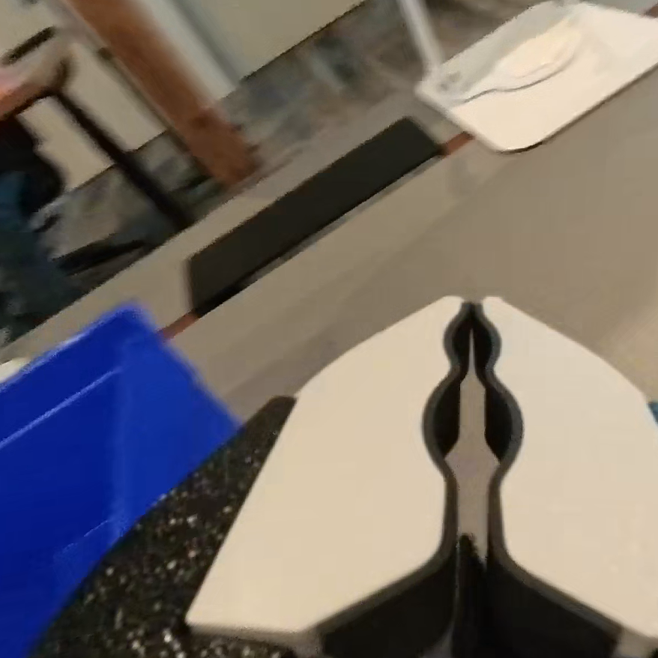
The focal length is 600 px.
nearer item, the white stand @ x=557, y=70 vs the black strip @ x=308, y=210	The white stand.
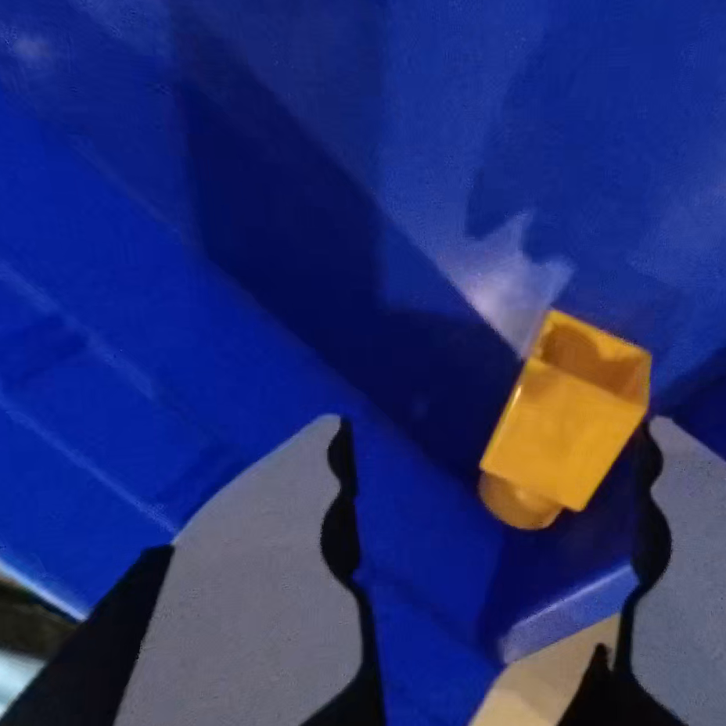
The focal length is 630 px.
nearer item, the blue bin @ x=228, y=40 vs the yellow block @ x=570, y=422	The yellow block.
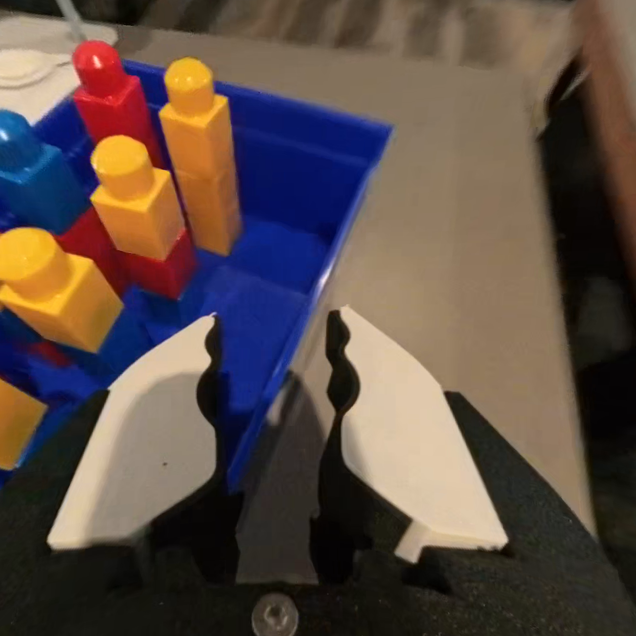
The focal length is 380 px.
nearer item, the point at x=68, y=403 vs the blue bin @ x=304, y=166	The point at x=68, y=403.
